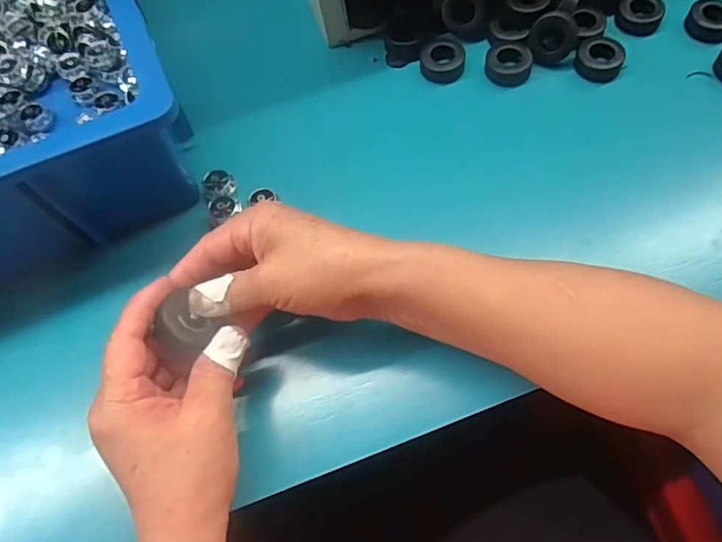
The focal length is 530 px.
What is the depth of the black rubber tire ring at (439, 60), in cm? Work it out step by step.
Endpoints: (442, 36), (442, 84)
Physical span ≈ 4.1 cm
Apparent span = 84 - 36 = 48 px
Distance = focal length × physical span / apparent span = 530 × 4.1 / 48 = 45.3 cm
